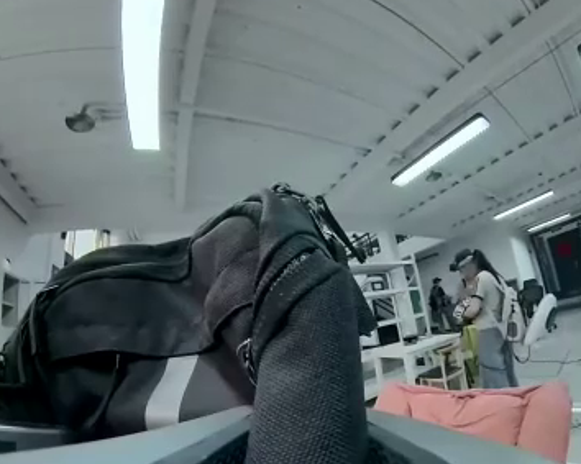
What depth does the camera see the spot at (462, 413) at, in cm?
The spot at (462, 413) sits about 48.9 cm away.

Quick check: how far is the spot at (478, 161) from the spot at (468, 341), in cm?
I'd say 237.2 cm.

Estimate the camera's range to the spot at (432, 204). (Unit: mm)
3981 mm or so.

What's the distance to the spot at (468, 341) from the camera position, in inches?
Close to 88.2 in.

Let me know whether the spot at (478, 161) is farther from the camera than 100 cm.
Yes

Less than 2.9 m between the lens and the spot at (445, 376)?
Yes

